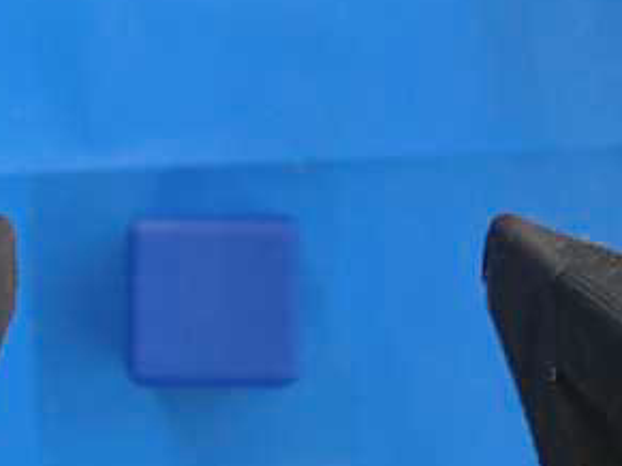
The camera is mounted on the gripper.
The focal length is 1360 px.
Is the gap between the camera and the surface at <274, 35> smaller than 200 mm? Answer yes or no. No.
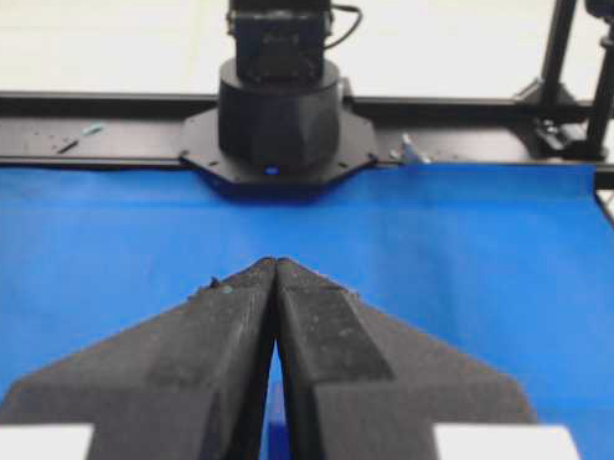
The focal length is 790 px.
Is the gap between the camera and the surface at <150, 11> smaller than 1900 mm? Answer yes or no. No.
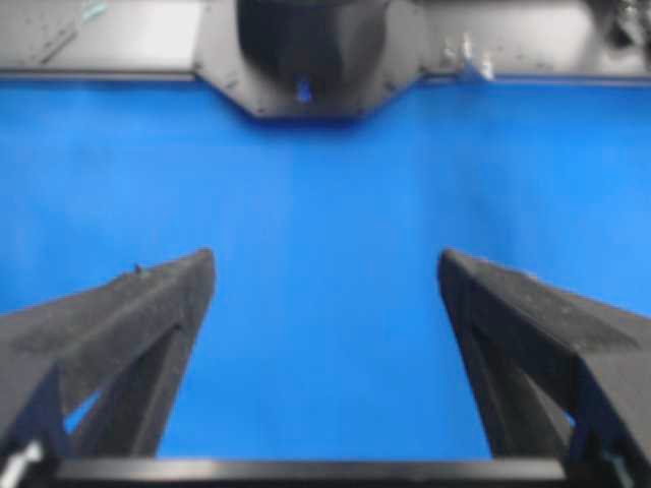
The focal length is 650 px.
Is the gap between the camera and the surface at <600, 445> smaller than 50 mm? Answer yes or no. No.
